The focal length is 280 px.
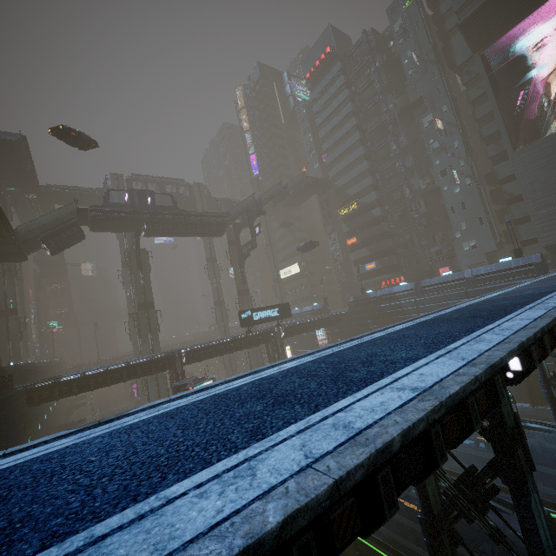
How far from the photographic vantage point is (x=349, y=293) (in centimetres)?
6028

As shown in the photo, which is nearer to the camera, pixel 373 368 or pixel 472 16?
pixel 373 368

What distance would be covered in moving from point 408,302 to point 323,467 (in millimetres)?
38161

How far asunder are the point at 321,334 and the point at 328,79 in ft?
166

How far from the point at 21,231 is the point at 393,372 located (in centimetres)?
3872

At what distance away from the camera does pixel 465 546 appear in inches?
323

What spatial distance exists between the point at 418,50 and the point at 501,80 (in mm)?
18032

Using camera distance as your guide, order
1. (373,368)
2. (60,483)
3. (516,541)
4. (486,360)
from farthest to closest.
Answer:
(516,541), (373,368), (486,360), (60,483)

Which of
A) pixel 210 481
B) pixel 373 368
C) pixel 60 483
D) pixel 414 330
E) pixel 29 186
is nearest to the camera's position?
pixel 210 481

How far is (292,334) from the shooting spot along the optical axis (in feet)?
133

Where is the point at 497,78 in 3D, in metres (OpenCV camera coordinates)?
(38.71, -35.19, 49.06)

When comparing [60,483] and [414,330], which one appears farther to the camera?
[414,330]

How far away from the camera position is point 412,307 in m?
36.0

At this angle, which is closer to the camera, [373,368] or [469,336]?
[373,368]

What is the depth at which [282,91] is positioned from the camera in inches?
3024

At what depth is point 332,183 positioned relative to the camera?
193ft

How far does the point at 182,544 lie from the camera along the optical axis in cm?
170

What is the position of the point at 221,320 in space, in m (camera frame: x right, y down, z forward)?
(-11.32, 8.51, 56.16)

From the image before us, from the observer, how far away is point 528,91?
155 feet

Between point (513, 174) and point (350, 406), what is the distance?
49188mm

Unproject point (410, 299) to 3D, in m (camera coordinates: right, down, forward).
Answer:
(17.42, 2.80, 36.56)

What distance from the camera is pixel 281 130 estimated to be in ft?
255

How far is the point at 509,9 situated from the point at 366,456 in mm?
53109
